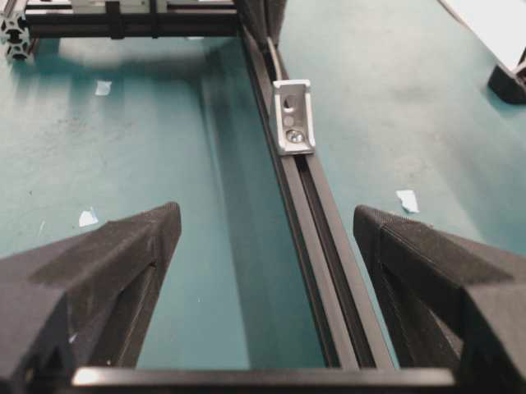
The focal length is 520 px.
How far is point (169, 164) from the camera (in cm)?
30.0
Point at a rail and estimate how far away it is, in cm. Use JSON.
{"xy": [312, 213], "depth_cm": 22.9}
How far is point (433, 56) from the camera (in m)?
0.418
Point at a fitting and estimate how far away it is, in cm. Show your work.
Pixel: (292, 114)
Edge pixels: (288, 80), (295, 154)
Size in the image = sqrt((295 - 288)**2 + (154 - 80)**2) = 74 px
True size ~ 3.6 cm
Depth = focal length * true size / size in the image = 520 * 3.6 / 74 = 25.3 cm
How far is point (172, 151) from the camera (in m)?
0.309
